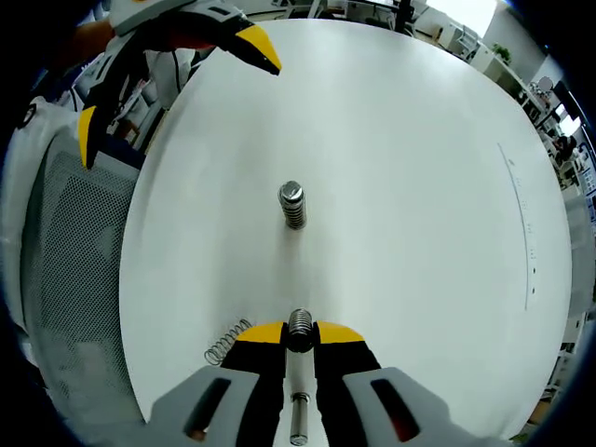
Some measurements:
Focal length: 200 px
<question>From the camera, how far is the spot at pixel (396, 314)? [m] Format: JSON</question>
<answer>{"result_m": 0.142}</answer>
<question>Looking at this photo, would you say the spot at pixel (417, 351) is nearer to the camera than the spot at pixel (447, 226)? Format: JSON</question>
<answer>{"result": true}</answer>
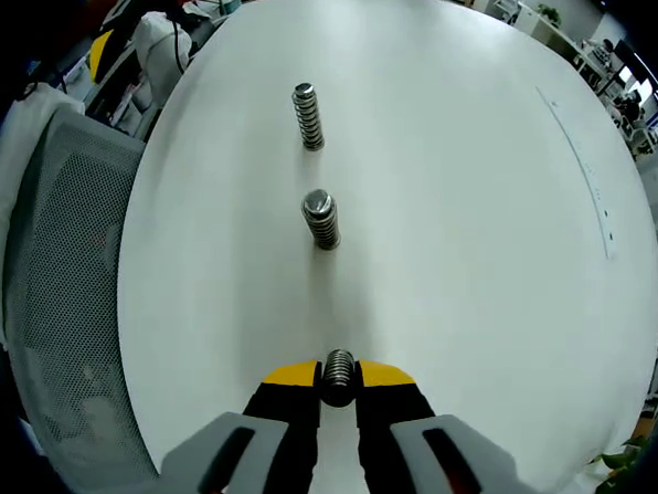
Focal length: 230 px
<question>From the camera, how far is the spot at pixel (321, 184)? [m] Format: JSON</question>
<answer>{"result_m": 0.166}</answer>
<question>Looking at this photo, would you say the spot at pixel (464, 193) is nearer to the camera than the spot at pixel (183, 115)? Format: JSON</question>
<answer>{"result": true}</answer>
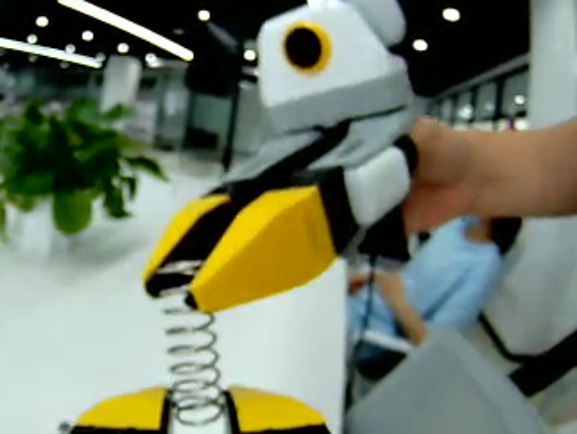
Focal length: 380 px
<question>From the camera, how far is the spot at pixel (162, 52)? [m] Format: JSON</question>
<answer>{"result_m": 5.391}</answer>
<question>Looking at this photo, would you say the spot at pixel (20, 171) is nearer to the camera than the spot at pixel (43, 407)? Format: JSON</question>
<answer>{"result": false}</answer>
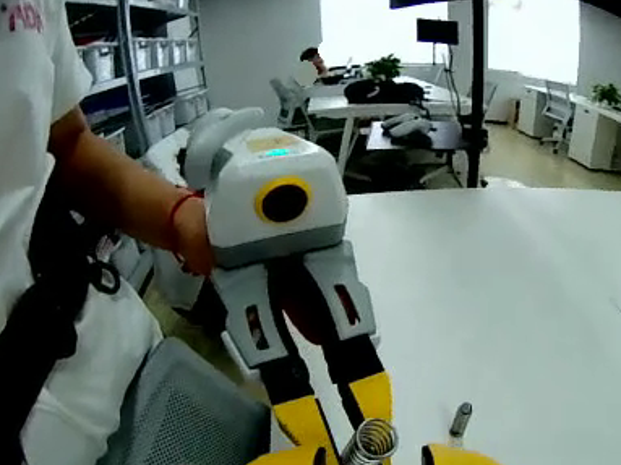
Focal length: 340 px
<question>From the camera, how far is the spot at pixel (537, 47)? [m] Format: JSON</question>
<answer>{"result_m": 3.611}</answer>
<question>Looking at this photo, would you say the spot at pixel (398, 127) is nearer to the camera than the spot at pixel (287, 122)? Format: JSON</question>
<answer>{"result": true}</answer>
